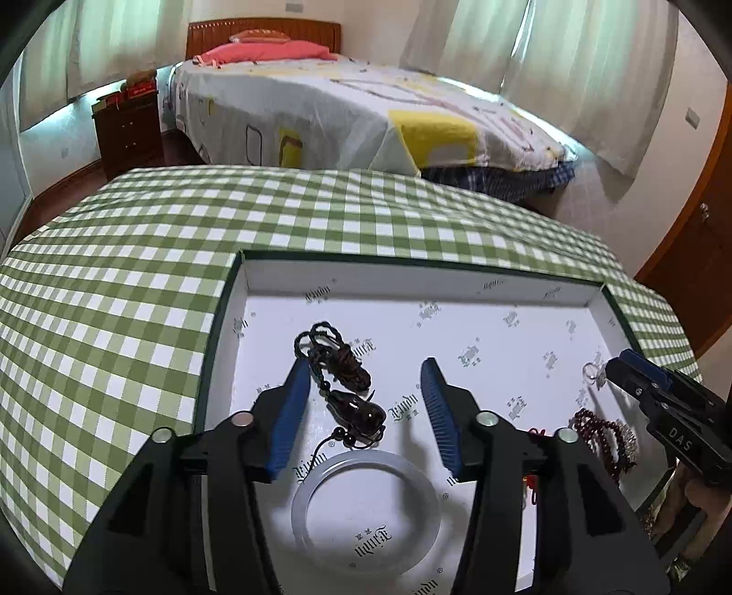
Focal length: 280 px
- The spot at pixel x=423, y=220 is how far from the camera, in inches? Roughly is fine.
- 10 inches.
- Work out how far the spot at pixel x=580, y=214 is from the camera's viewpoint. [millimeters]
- 1242 millimeters.
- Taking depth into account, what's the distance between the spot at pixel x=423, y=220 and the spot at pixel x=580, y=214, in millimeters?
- 1592 millimeters.
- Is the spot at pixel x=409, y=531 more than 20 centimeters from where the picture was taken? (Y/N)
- N.
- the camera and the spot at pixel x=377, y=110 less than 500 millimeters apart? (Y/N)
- Y.
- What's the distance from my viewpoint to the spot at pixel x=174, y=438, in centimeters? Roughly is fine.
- 6 centimeters.
